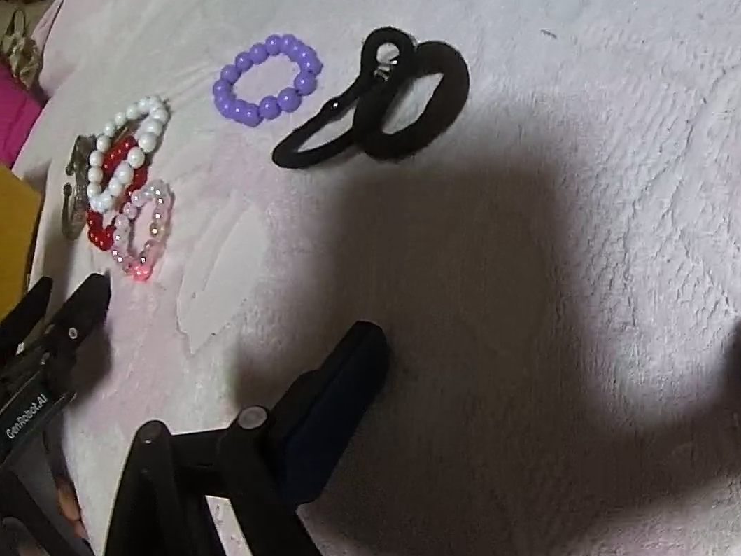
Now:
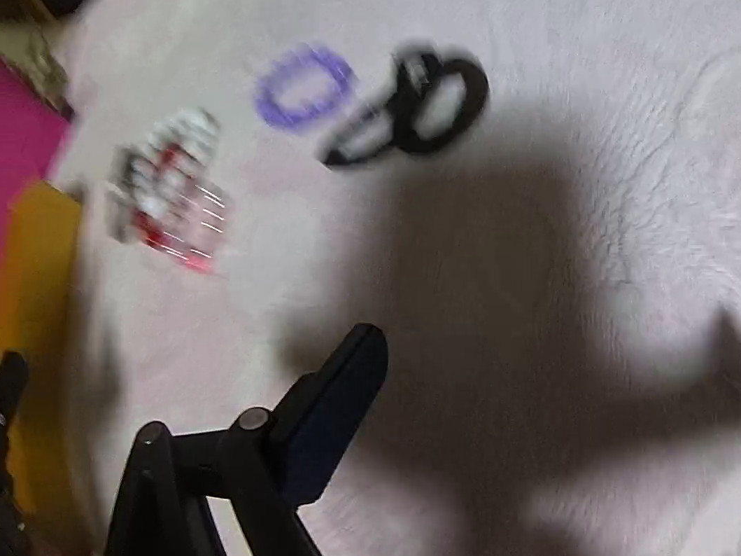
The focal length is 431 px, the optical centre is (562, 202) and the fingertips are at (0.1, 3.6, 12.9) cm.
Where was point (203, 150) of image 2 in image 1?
[155, 143]
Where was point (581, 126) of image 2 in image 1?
[579, 137]
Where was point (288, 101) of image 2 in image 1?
[248, 94]
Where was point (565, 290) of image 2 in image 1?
[561, 329]
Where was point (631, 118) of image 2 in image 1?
[636, 133]
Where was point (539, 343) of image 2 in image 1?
[525, 389]
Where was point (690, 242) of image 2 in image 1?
[703, 280]
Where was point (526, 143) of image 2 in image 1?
[512, 150]
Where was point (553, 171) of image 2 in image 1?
[544, 184]
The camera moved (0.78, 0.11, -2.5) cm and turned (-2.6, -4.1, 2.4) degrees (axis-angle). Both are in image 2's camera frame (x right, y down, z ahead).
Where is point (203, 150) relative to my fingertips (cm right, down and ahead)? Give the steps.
In image 1: (155, 143)
Lens distortion: too large to triangulate
Estimated depth ≈ 19.7 cm
Right of the camera ≈ -22.3 cm
Down from the camera ≈ -3.2 cm
Offset = (right, down, depth) - fingertips = (-22.3, -3.2, 19.7) - (0.1, 3.6, 12.9) = (-22.4, -6.8, 6.8) cm
Would the fingertips close on that exact spot? no
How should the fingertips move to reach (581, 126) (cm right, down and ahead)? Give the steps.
In image 1: (579, 137)
Lens distortion: small
Corrected for the turn = (579, 137) rotated by (2.6, 4.1, -2.4) degrees = (607, 115)
Parallax in x = 607 - 581 = 26 px
Pixels from centre = 607 - 562 = 45 px
Depth = (focal length * move right - pixels from centre * move ahead) / parallax = (431 * 0.78 - 45 * (-2.5)) / 26 = (336.18 - (-112.5)) / 26 = 448.68 / 26 = 17.3 cm
Right of the camera = (x - centre x) * depth / focal length = (581 - 562) * 17.3 / 431 = 0.8 cm
Down from the camera = (y - centre y) * depth / focal length = (126 - 202) * 17.3 / 431 = -3.1 cm
Offset = (right, down, depth) - fingertips = (0.8, -3.1, 17.3) - (0.1, 3.6, 12.9) = (0.7, -6.7, 4.4) cm
Would the fingertips close on that exact spot? no
